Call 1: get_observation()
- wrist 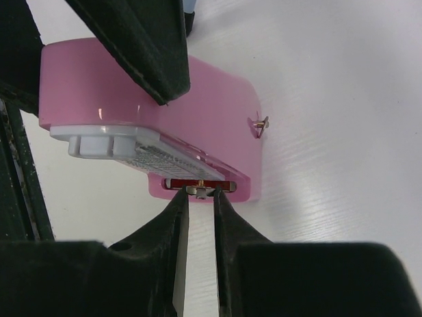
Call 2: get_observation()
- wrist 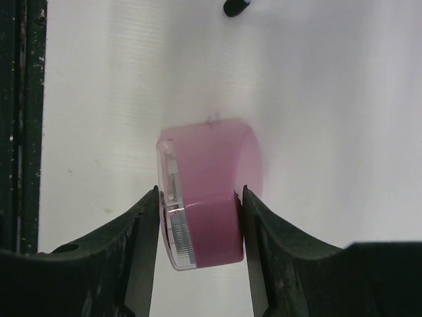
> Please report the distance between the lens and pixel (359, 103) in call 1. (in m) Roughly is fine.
0.24 m
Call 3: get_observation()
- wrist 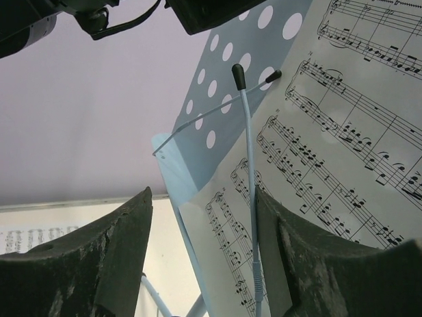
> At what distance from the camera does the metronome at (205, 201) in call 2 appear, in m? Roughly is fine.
0.13 m
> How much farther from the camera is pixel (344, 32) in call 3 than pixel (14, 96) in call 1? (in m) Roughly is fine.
0.09 m
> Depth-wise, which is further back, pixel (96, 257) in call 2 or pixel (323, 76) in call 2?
Pixel (323, 76) in call 2
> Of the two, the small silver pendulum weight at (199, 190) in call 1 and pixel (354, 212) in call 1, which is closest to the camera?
The small silver pendulum weight at (199, 190) in call 1
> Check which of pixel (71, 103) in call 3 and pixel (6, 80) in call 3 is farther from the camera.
Pixel (71, 103) in call 3
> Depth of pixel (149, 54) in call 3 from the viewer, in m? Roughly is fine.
0.69 m
